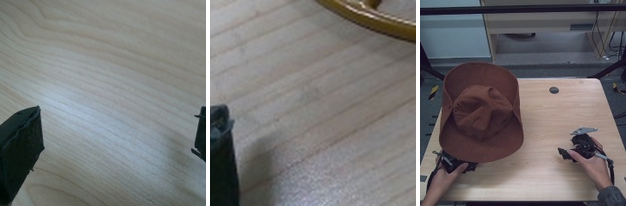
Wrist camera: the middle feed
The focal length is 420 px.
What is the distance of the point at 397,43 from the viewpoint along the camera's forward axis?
116 mm

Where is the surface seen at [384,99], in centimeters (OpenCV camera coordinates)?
(1.9, -0.1, 11.0)

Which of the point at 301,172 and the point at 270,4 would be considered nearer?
the point at 301,172

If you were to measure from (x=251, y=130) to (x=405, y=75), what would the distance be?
0.04m

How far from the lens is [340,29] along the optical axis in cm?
12.2

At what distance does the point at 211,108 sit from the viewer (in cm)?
8.9

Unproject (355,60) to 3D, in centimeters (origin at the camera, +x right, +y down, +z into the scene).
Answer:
(1.2, -1.2, 11.6)

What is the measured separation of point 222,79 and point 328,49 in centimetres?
3.0

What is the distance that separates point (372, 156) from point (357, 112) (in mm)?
13

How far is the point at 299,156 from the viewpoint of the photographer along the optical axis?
4.24 inches

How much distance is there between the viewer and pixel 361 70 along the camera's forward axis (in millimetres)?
114

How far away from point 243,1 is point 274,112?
0.04 m

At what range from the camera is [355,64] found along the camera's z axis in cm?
11.6

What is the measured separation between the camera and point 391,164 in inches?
4.00

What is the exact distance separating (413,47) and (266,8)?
0.05 metres

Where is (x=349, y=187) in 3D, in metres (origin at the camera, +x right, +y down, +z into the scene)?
(0.009, 0.020, 0.101)

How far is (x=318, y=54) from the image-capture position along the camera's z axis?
0.12 metres

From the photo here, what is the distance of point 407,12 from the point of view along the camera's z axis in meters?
0.12

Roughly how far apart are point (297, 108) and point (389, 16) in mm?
36

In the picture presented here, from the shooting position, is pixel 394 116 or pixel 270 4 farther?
pixel 270 4
